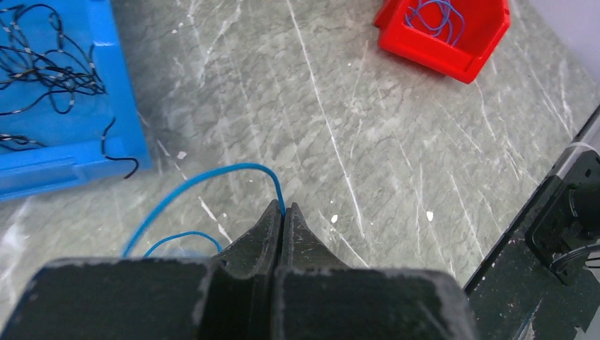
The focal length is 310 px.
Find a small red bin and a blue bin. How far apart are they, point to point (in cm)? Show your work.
Small red bin: pixel (457, 60), depth ≈ 33.4 cm
Blue bin: pixel (56, 166), depth ≈ 17.3 cm
Gap in the image plane ≈ 33.6 cm
Depth gap = 33.4 - 17.3 = 16.1 cm
Straight-line distance = √(gap in the image plane² + depth gap²) = √(33.6² + 16.1²) = 37.3 cm
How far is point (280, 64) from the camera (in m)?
0.307
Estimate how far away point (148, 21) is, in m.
0.277
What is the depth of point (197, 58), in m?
0.281
